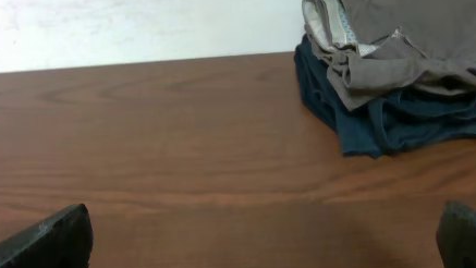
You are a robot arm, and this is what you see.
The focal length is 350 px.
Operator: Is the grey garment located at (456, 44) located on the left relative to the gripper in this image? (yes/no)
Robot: No
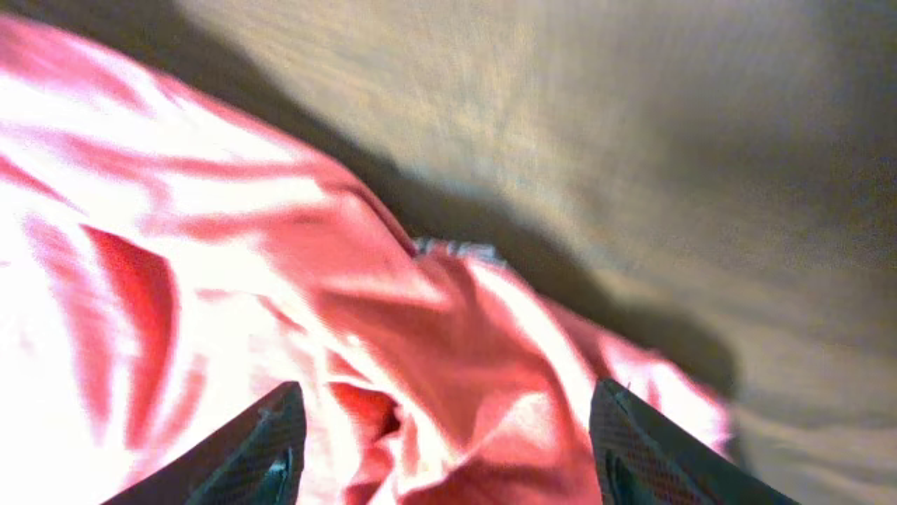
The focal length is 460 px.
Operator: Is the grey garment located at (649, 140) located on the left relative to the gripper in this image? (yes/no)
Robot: No
